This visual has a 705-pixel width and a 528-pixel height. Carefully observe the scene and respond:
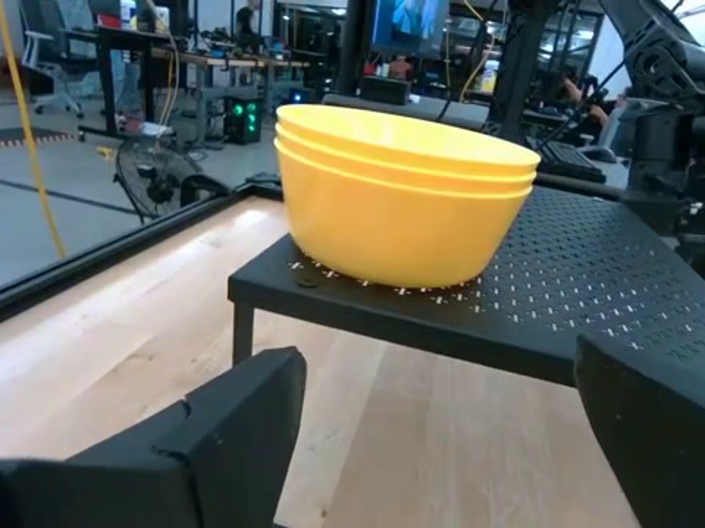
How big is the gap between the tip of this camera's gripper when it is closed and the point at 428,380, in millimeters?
311

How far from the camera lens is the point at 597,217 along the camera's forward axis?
0.368 meters

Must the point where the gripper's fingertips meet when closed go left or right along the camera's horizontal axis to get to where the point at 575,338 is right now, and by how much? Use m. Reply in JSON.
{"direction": "right", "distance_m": 0.071}

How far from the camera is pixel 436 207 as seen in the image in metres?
0.181

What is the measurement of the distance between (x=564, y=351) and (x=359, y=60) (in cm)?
109.3

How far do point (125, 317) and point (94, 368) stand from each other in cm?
7.5

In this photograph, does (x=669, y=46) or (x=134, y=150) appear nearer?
(x=669, y=46)

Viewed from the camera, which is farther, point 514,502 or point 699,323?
point 514,502

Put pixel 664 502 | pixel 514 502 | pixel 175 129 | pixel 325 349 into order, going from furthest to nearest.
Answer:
pixel 175 129 > pixel 325 349 > pixel 514 502 > pixel 664 502

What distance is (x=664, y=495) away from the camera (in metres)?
0.073

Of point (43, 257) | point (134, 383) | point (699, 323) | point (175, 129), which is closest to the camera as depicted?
point (699, 323)

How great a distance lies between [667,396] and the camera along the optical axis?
71 mm

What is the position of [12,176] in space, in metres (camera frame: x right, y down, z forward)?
(-2.326, -0.600, 3.445)

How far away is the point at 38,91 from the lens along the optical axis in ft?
16.640

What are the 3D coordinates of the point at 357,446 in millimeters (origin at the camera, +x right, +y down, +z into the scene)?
(4, 126, 327)

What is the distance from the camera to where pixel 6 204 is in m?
2.968

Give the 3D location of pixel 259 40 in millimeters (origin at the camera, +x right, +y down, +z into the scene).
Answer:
(-906, -2203, 4763)

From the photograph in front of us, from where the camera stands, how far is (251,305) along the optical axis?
0.664 feet

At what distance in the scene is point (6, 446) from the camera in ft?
0.973

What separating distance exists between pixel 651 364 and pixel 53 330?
17.45 inches

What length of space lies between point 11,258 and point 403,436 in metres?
2.620

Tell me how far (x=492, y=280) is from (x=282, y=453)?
16.1 cm

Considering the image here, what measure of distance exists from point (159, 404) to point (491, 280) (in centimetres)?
25.1

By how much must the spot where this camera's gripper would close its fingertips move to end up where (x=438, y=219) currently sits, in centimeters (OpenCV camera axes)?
(1.5, -3.7, 7.7)

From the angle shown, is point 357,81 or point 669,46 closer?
point 669,46

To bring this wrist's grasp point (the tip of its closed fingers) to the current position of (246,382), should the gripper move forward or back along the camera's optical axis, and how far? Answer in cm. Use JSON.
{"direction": "back", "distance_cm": 2.5}

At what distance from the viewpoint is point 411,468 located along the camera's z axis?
313 mm
